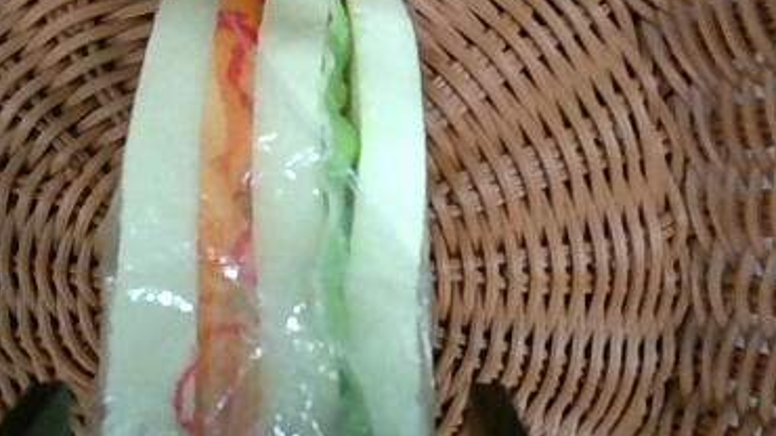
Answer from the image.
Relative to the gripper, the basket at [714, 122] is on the right.
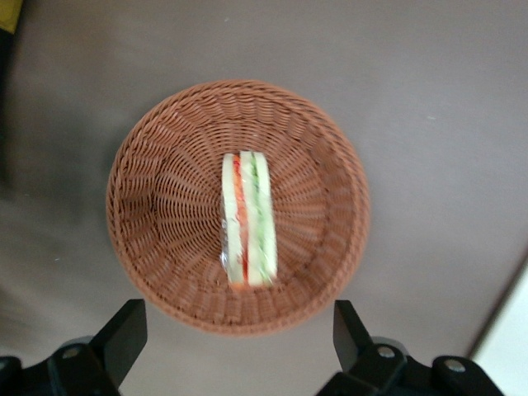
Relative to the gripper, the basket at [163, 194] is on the left.
